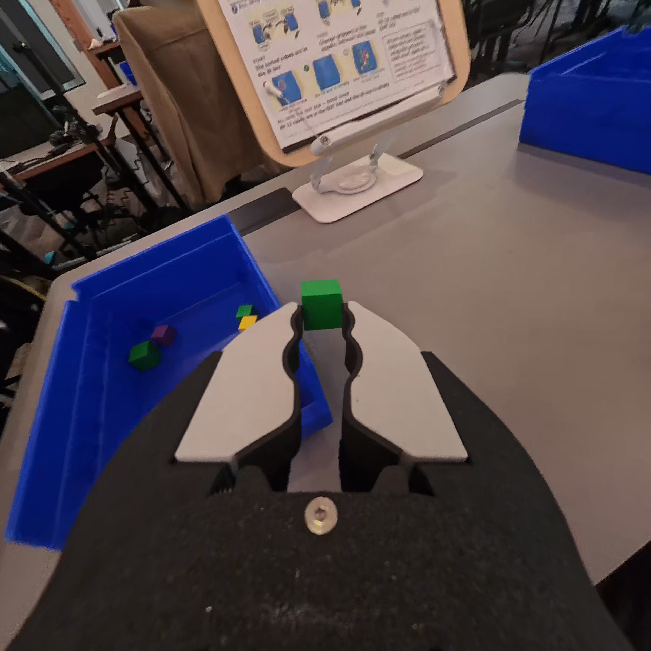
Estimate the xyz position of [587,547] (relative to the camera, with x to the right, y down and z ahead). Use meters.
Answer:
(0.176, 0.149, 0.183)

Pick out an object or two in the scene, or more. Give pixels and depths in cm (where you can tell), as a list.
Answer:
- purple cube [163, 334]: 36.6 cm
- instruction sheet [338, 63]: 35.6 cm
- green cube [321, 304]: 13.5 cm
- white stand [355, 190]: 51.7 cm
- yellow cube [247, 322]

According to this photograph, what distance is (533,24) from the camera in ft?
10.897

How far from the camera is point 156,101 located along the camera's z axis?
1.209 m

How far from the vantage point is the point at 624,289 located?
289 millimetres

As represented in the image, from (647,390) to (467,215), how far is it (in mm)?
295

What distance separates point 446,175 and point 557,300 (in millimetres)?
319

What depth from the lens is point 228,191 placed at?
1823 millimetres

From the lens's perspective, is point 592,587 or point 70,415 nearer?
point 592,587

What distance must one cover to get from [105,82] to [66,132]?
233.4 cm

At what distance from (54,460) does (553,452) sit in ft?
1.282

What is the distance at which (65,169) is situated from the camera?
1.753m

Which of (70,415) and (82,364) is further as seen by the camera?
(82,364)

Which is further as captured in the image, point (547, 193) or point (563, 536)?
point (547, 193)

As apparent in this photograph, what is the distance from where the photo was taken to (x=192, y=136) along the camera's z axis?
1.347 metres

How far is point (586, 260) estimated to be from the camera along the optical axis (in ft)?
1.053

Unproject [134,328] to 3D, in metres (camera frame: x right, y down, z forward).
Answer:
(-0.275, 0.004, 0.394)

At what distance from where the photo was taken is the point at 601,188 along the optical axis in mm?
389
